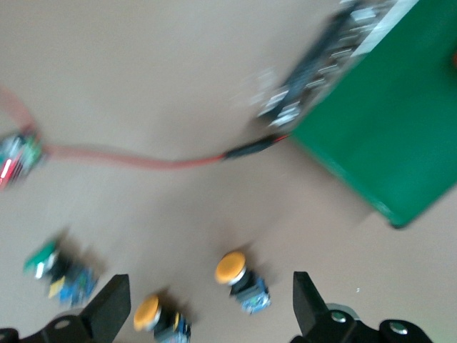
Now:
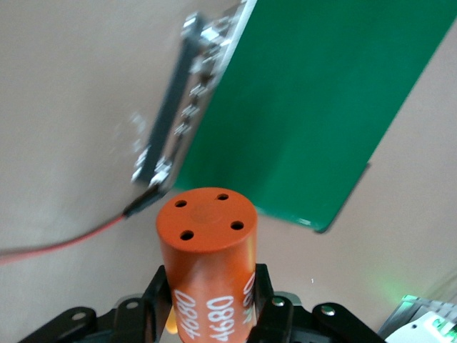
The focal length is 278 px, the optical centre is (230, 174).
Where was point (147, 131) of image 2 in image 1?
[268, 89]
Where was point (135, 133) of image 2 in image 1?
[258, 88]
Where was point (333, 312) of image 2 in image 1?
on the gripper
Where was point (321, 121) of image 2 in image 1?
[440, 116]
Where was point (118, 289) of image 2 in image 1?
[186, 226]
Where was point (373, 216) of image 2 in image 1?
[439, 247]
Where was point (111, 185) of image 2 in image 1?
[221, 127]
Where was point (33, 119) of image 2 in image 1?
[187, 50]
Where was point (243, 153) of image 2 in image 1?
[360, 122]
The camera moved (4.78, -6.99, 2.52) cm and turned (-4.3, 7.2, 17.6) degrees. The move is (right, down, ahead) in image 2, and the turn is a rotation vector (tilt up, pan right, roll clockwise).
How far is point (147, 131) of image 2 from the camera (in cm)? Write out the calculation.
Same point in image 1: (268, 89)
Lens distortion: small
Without the rotation = (268, 89) rotated by (4.3, -7.2, -17.6) degrees = (203, 64)
Disparity in y = 64 − 131 = -67 px
Pixels from centre = 64 − 174 = -110 px
Depth = (focal length × move down − pixels from centre × move ahead) ÷ disparity = (278 × (-6.99) − (-110) × 2.52) ÷ (-67) = (-1943.22 − (-277.2)) ÷ (-67) = -1666.02 ÷ (-67) = 24.9 cm
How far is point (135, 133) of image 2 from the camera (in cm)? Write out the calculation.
Same point in image 1: (258, 88)
Lens distortion: small
Without the rotation = (258, 88) rotated by (4.3, -7.2, -17.6) degrees = (192, 66)
Disparity in y = 66 − 133 = -67 px
Pixels from centre = 66 − 174 = -108 px
Depth = (focal length × move down − pixels from centre × move ahead) ÷ disparity = (278 × (-6.99) − (-108) × 2.52) ÷ (-67) = (-1943.22 − (-272.16)) ÷ (-67) = -1671.06 ÷ (-67) = 24.9 cm
